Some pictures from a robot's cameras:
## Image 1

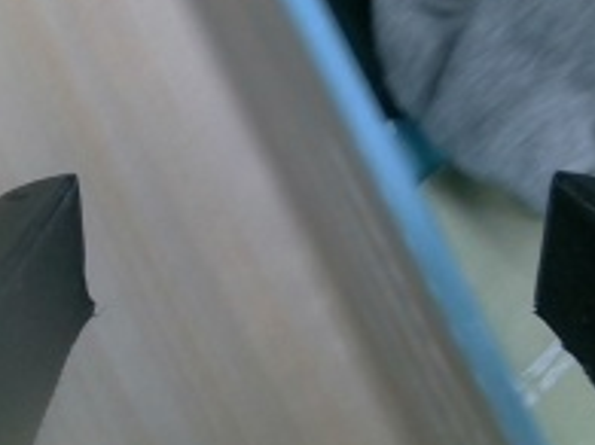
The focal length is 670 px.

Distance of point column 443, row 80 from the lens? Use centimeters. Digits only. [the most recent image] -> 18.2
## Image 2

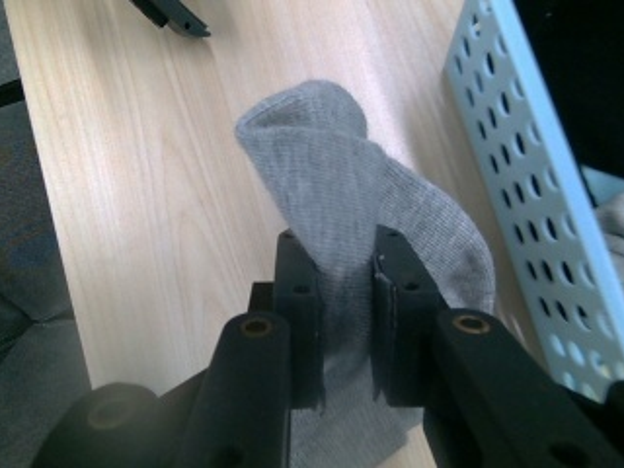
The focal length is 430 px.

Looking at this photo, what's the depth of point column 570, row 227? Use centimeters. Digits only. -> 12.8
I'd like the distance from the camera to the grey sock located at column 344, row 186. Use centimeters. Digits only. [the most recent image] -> 9.8
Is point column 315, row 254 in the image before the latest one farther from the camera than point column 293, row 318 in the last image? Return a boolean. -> True
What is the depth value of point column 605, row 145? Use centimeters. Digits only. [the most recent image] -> 18.6
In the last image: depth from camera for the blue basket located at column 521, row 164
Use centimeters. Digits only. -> 14.8
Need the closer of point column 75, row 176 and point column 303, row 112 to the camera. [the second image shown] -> point column 303, row 112
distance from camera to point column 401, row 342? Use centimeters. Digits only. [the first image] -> 21.5
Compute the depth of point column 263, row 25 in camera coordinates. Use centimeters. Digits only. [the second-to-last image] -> 20.9
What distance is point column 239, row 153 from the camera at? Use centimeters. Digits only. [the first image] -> 21.1
